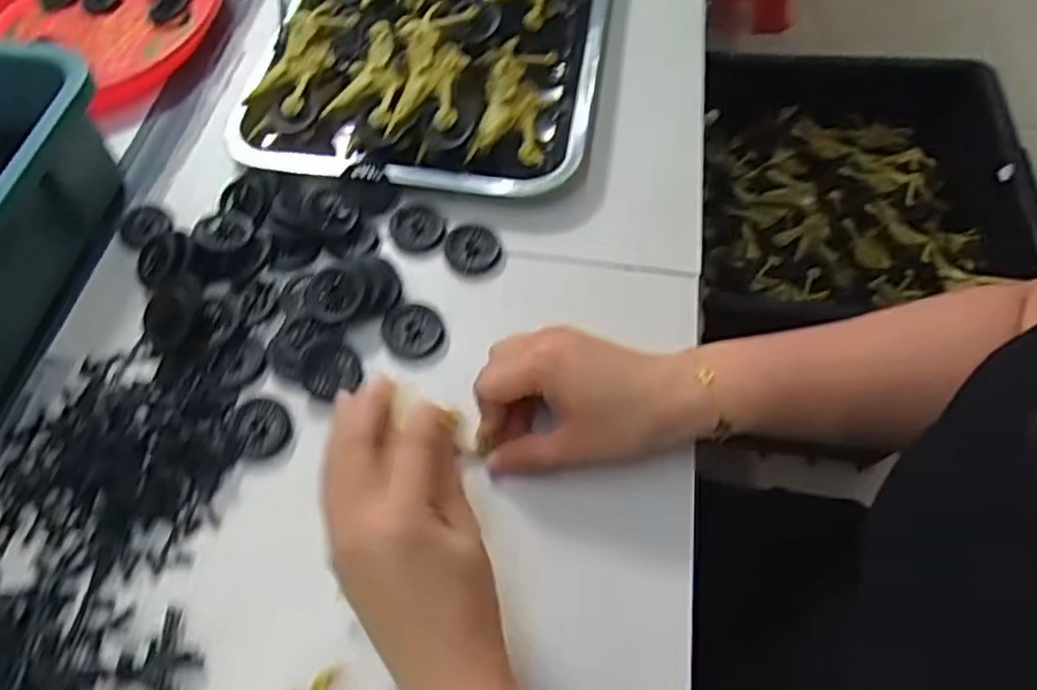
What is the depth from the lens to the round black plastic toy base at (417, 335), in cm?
44.7
